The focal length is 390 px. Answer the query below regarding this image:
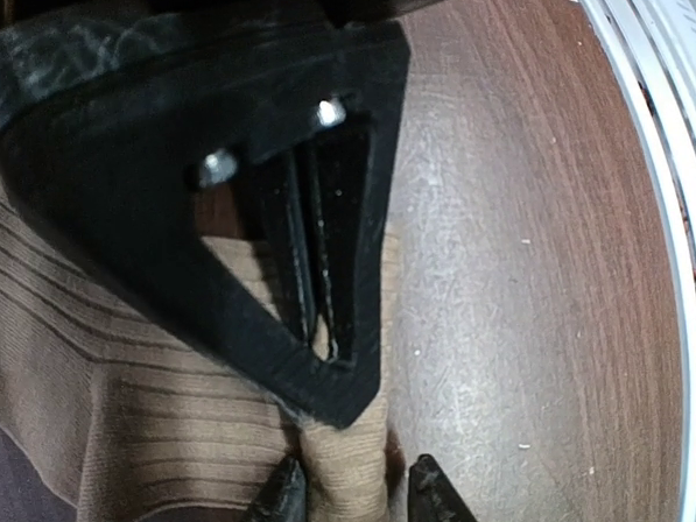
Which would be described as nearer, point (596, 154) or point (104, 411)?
point (104, 411)

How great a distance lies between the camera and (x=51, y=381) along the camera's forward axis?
0.089 metres

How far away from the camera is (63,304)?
0.308 ft

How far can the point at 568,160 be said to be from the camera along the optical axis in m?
0.124

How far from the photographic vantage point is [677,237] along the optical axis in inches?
4.95

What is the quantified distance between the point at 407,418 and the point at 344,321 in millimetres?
44

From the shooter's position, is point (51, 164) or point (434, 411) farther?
point (434, 411)

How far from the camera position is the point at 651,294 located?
0.392ft

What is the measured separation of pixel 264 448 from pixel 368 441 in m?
0.028

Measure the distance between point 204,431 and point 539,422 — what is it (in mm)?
99

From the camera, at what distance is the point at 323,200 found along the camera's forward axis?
0.074 meters

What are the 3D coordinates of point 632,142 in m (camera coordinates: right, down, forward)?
(0.120, -0.051, 0.131)

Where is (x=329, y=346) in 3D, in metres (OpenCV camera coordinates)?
(-0.004, 0.018, 0.082)

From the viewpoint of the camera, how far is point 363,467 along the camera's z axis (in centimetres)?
8.4

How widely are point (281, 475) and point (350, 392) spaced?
0.026 m

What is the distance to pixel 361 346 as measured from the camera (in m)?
0.080

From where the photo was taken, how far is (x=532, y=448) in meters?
0.105

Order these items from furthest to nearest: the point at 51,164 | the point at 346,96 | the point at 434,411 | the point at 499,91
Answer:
the point at 499,91 → the point at 434,411 → the point at 346,96 → the point at 51,164

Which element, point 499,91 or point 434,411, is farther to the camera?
point 499,91

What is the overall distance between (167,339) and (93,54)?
8.2cm

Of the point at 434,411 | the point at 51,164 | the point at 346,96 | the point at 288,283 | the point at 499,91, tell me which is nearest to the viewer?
the point at 51,164

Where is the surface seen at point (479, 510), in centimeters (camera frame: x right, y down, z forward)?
(4.1, 7.7, 10.0)
